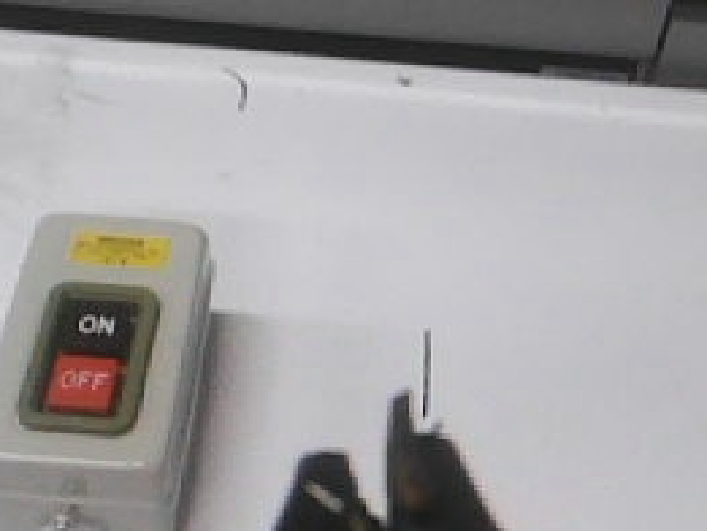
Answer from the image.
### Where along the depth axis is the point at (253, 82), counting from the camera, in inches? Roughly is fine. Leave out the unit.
22

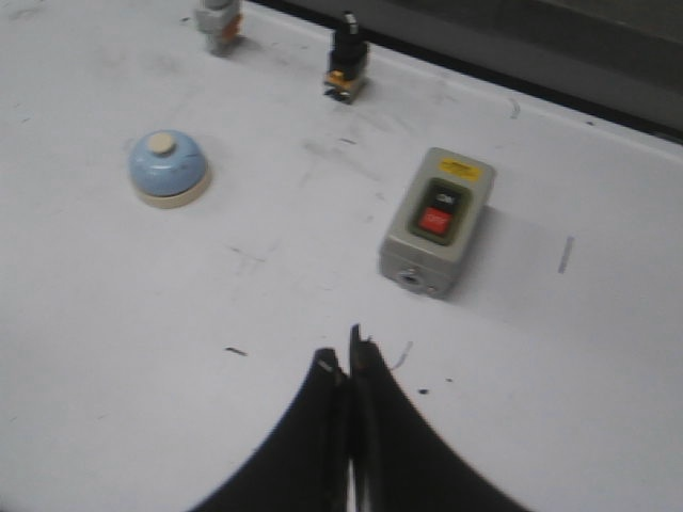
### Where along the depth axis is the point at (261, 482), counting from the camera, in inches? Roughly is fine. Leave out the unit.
3

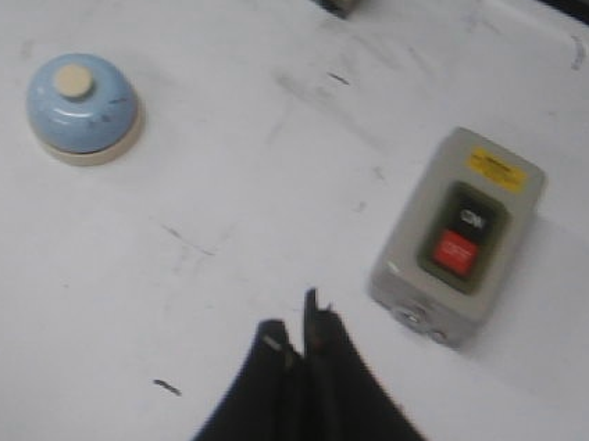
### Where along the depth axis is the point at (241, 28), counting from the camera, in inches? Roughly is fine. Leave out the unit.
17

